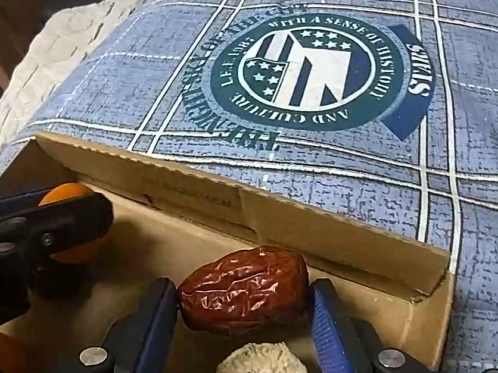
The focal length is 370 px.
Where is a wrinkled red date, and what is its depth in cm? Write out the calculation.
Position in the image: (245, 291)
Edges: (180, 305), (307, 276)
Apparent span = sqrt((307 - 180)^2 + (305 - 276)^2) = 130 px
Physical span ≈ 4.1 cm
Distance = focal length * physical span / apparent span = 370 * 4.1 / 130 = 11.7 cm
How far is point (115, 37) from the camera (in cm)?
26.9
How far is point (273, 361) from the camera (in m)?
0.102
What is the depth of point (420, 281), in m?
0.103
